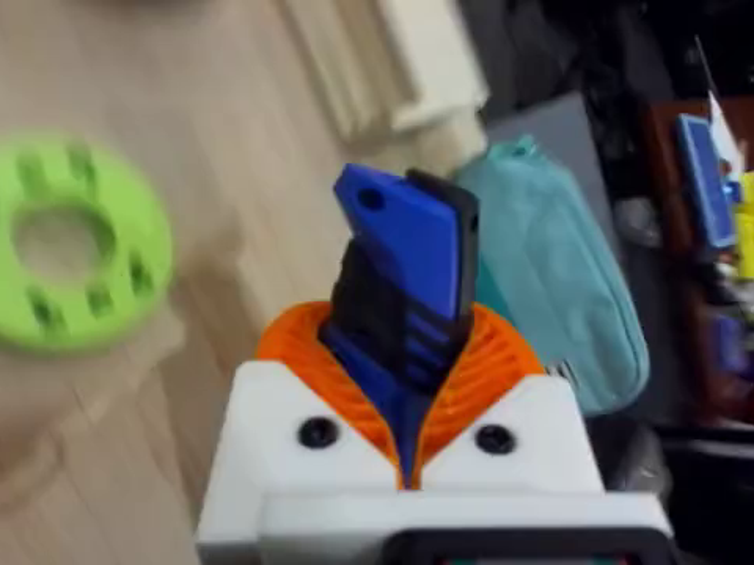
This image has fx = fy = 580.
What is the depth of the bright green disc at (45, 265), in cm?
23.0
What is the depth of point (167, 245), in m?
0.253
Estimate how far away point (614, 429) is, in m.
0.526
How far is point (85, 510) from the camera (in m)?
0.230
